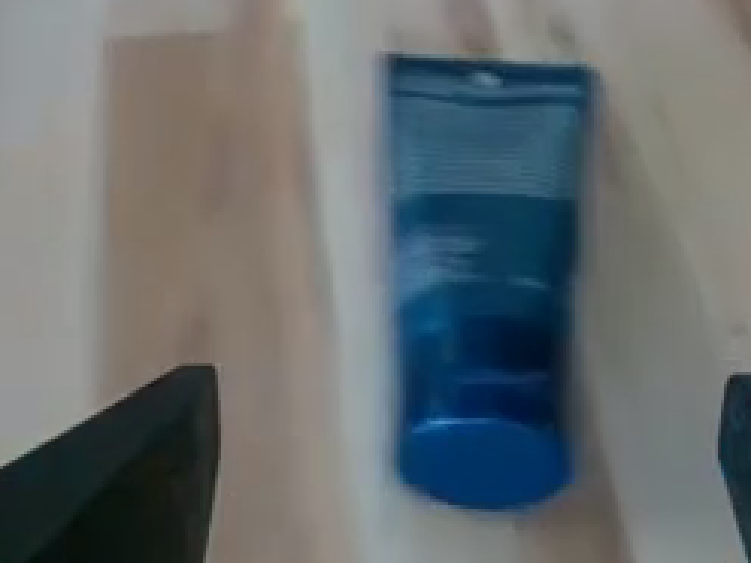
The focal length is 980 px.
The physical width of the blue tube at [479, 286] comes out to 3.1 centimeters.
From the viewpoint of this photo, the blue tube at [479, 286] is 16.0 centimeters away.
